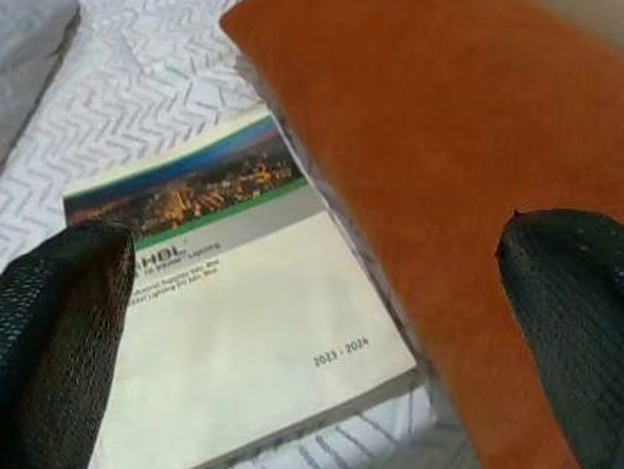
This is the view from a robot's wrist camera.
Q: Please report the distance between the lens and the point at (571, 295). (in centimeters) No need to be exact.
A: 8 centimeters
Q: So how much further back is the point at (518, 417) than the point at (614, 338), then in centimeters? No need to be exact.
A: 19 centimeters
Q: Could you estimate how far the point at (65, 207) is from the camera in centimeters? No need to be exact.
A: 49 centimeters
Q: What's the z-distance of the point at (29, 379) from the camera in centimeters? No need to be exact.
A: 6 centimeters
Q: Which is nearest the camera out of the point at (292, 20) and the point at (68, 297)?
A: the point at (68, 297)
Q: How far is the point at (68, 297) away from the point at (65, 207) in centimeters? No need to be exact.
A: 46 centimeters
